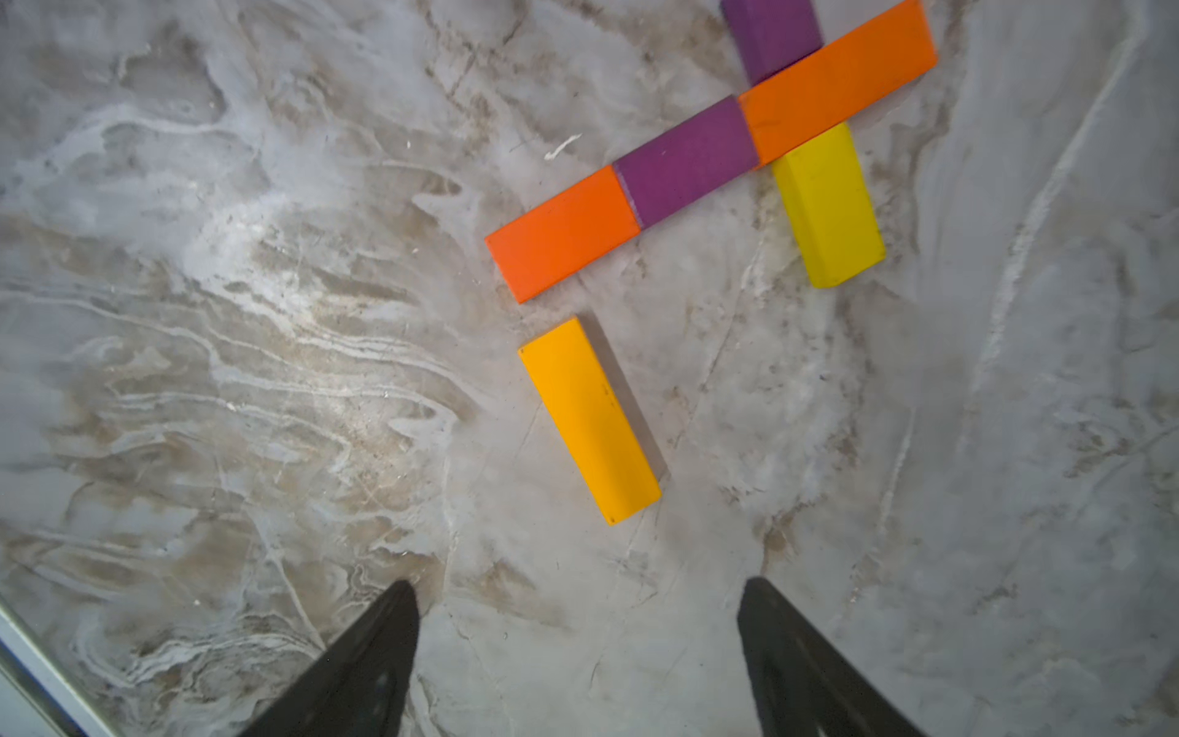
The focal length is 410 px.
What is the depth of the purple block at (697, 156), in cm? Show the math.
True size ≈ 5.8 cm
Endpoints: (627, 196), (747, 129)
Size in the image = √((747 − 627)² + (196 − 129)²) = 137 px
Depth = focal length × true size / size in the image = 410 × 5.8 / 137 = 17.4 cm
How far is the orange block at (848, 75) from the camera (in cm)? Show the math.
True size ≈ 8.8 cm
Endpoints: (751, 131), (929, 29)
Size in the image = √((929 − 751)² + (131 − 29)²) = 205 px
Depth = focal length × true size / size in the image = 410 × 8.8 / 205 = 17.6 cm
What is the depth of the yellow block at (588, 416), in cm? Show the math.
True size ≈ 8.9 cm
Endpoints: (547, 333), (636, 511)
Size in the image = √((636 − 547)² + (511 − 333)²) = 199 px
Depth = focal length × true size / size in the image = 410 × 8.9 / 199 = 18.3 cm
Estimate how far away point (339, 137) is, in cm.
17.0
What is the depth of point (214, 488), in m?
0.185
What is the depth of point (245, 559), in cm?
19.2
